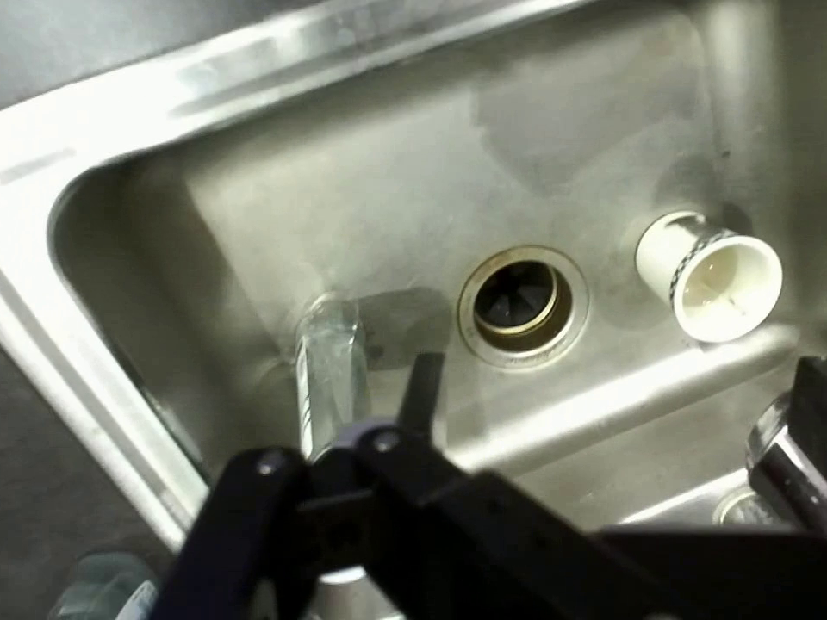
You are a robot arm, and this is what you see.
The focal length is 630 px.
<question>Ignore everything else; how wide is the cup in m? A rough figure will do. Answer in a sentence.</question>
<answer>The cup is roughly 0.11 metres across.</answer>
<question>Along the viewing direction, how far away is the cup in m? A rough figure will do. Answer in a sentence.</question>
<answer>Seen from the camera, the cup lies at a depth of 0.49 metres.</answer>
